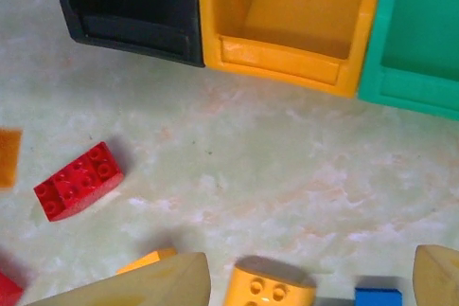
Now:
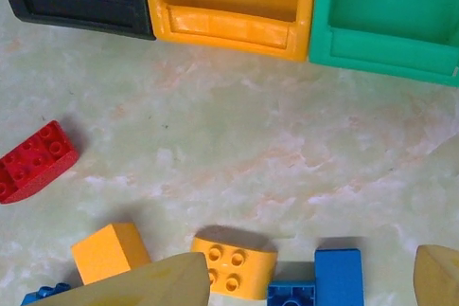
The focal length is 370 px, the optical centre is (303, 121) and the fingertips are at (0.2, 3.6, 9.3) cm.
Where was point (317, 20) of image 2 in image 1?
[370, 60]
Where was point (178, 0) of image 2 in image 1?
[231, 31]
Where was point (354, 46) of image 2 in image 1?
[405, 87]
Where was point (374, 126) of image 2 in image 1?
[417, 165]
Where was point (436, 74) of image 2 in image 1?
out of view
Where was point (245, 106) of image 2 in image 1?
[289, 137]
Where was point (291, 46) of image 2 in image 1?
[340, 83]
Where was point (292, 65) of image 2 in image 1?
[338, 99]
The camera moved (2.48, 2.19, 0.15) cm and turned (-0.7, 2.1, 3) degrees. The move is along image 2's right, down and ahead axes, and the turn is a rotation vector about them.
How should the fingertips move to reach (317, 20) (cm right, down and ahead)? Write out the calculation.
Match in image 1: (370, 60)
Lens distortion: small
Without the rotation = (370, 60) rotated by (0.7, -2.1, -3) degrees = (353, 53)
Parallax in x = 353 - 317 = 36 px
Pixels from centre = 353 - 303 = 50 px
Depth = (focal length · move right - pixels from centre · move ahead) / parallax = (370 · 2.48 - 50 · 0.15) / 36 = (917.6 - 7.5) / 36 = 910.1 / 36 = 25.3 cm
Right of the camera = (x - centre x) · depth / focal length = (317 - 303) · 25.3 / 370 = 1.0 cm
Down from the camera = (y - centre y) · depth / focal length = (20 - 121) · 25.3 / 370 = -6.9 cm
Offset = (right, down, depth) - fingertips = (1.0, -6.9, 25.3) - (0.2, 3.6, 9.3) = (0.8, -10.5, 16.0) cm
If I closed now, would that point be between the fingertips? no
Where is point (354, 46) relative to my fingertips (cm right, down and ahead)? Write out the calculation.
Match in image 1: (405, 87)
Lens distortion: small
Without the rotation = (405, 87) rotated by (0.7, -2.1, -3) degrees = (389, 78)
Parallax in x = 389 - 354 = 35 px
Pixels from centre = 389 - 303 = 86 px
Depth = (focal length · move right - pixels from centre · move ahead) / parallax = (370 · 2.48 - 86 · 0.15) / 35 = (917.6 - 12.9) / 35 = 904.7 / 35 = 25.8 cm
Right of the camera = (x - centre x) · depth / focal length = (354 - 303) · 25.8 / 370 = 3.6 cm
Down from the camera = (y - centre y) · depth / focal length = (46 - 121) · 25.8 / 370 = -5.2 cm
Offset = (right, down, depth) - fingertips = (3.6, -5.2, 25.8) - (0.2, 3.6, 9.3) = (3.4, -8.8, 16.5) cm
If I closed now, would that point be between the fingertips? no
